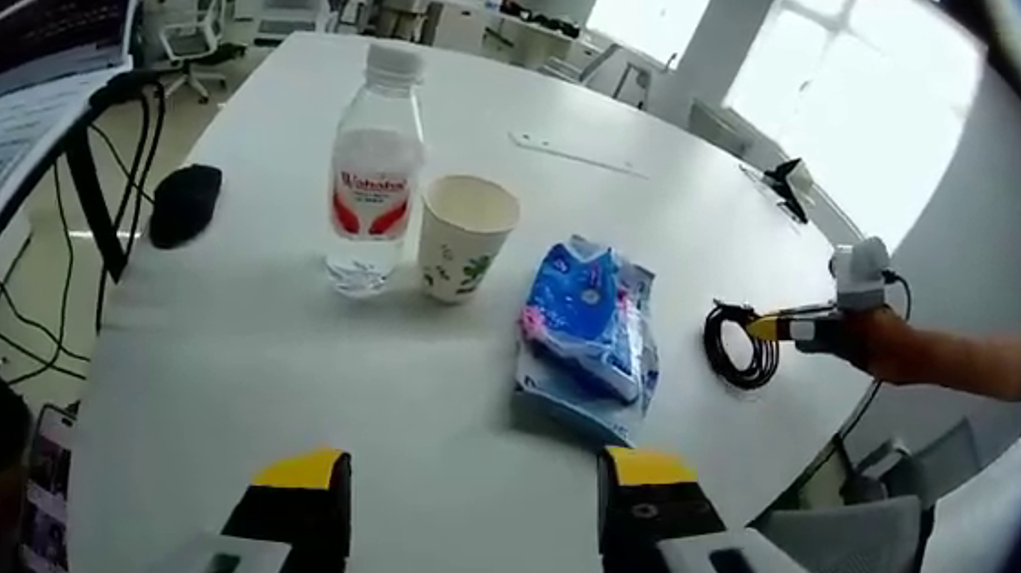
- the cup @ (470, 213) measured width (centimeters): 5.5
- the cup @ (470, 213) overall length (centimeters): 9.5
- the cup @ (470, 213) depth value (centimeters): 29.1
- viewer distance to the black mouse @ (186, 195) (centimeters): 25.6
